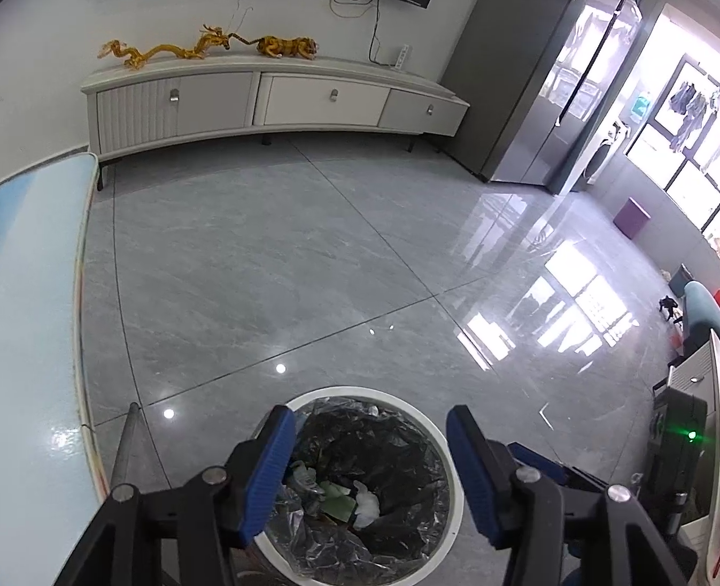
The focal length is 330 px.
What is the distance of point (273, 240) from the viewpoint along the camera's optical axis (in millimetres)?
932

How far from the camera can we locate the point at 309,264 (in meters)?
0.907

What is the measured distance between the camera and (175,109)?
2.878 feet

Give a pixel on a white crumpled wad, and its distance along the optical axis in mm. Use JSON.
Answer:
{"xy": [368, 507], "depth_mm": 395}

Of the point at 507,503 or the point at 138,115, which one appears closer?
the point at 507,503

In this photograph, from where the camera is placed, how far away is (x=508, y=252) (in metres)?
1.305

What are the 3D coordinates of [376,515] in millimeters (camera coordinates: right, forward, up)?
(20, 384, -310)

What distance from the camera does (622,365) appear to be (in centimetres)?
108.2

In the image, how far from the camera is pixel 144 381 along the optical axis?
55.2cm

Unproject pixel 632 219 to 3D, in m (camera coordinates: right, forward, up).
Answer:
(2.809, 2.486, 0.858)

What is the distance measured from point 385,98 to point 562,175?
1656mm

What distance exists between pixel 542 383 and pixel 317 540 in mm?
851

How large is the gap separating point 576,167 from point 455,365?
2.271 m

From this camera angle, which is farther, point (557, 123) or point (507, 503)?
point (557, 123)

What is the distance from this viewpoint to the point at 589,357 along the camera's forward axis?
1026mm

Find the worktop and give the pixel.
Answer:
[13, 340]

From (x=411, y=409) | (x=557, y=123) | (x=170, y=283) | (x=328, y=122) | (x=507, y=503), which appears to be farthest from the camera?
(x=557, y=123)

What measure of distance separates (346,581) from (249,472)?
28.0 cm

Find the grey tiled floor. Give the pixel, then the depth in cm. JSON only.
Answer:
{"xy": [296, 265], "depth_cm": 88.8}

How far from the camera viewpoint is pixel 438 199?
4.644 ft
